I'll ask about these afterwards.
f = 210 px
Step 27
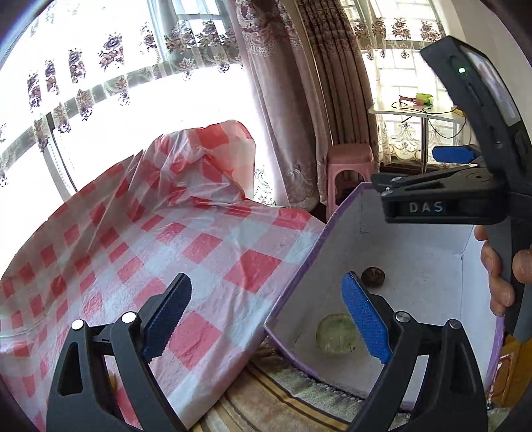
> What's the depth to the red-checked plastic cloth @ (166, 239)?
Approximately 365 millimetres.
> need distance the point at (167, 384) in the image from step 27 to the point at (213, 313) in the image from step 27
Approximately 101 millimetres.
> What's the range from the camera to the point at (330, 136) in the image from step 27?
Approximately 1410 millimetres.
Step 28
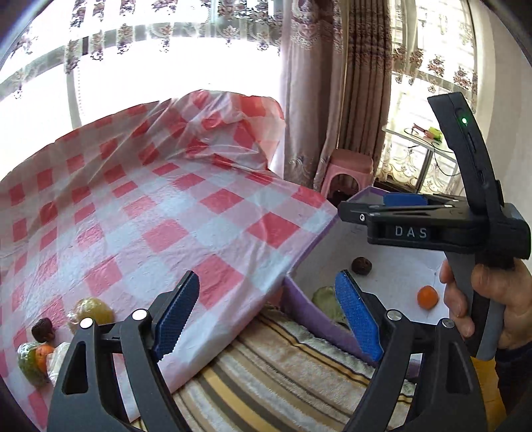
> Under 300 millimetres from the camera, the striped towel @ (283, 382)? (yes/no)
Yes.
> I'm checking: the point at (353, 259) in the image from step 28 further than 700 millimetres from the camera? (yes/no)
No.
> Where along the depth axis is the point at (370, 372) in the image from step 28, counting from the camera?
Approximately 144 millimetres.
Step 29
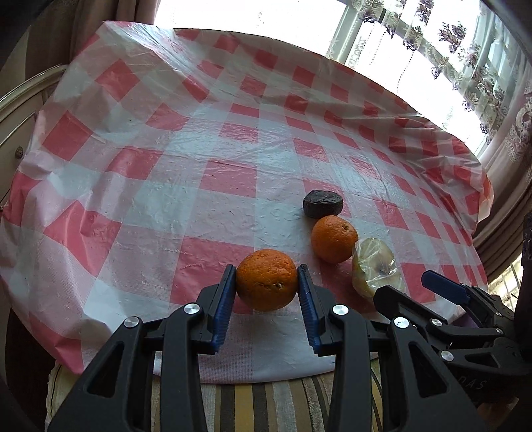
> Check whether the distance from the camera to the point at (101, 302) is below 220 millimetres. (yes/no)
Yes.
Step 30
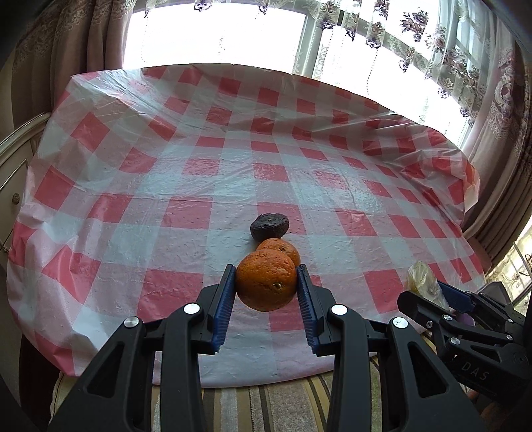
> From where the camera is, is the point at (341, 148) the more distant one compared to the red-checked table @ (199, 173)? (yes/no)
Yes.
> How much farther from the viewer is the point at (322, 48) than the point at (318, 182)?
Approximately 158 millimetres.
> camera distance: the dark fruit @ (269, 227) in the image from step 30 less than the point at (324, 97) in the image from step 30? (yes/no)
Yes.
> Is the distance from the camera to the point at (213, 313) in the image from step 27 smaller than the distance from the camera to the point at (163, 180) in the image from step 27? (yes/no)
Yes.
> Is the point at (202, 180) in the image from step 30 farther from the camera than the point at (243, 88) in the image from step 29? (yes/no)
No.
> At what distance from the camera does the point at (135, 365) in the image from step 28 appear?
Approximately 44 millimetres.
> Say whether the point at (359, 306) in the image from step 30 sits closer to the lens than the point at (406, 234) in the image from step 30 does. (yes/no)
Yes.
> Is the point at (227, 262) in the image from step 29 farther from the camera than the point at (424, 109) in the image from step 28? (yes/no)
No.
